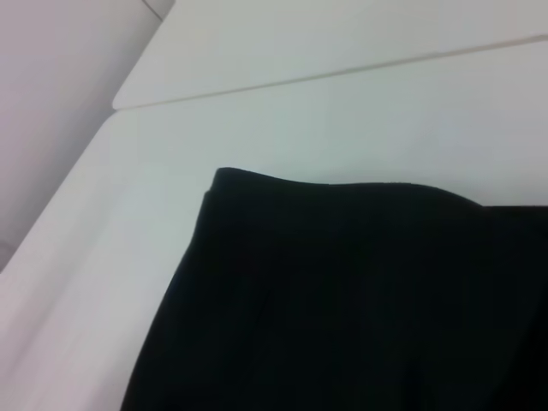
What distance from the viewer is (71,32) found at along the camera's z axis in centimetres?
70.0

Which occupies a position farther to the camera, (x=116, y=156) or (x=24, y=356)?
(x=116, y=156)

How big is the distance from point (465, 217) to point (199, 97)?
0.362 metres

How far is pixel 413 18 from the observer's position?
1.316 feet

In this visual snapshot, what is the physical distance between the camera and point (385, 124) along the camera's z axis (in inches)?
13.90

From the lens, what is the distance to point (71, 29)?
69.9cm

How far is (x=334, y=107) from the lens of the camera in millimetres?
399

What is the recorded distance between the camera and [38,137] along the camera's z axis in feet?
2.256

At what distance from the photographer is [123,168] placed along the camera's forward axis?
22.39 inches

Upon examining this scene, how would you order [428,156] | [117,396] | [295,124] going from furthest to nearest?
[295,124] → [117,396] → [428,156]

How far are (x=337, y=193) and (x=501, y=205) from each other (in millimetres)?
94

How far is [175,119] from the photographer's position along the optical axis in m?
0.560

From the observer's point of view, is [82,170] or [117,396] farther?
[82,170]

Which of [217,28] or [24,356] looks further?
[217,28]

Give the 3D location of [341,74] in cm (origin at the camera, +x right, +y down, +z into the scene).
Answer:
(5.0, -10.6, 41.8)

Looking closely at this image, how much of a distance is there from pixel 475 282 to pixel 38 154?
0.614m

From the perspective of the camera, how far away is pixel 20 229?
0.686 meters

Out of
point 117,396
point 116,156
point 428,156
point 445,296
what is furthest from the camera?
point 116,156

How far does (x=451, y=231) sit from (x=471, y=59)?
0.135 meters

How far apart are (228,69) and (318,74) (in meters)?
0.143

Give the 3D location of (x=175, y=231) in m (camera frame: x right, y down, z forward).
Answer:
(-0.087, 0.020, 0.435)

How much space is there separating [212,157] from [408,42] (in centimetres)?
19.1

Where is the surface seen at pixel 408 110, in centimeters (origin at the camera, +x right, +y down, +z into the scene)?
(8.6, -6.4, 34.7)
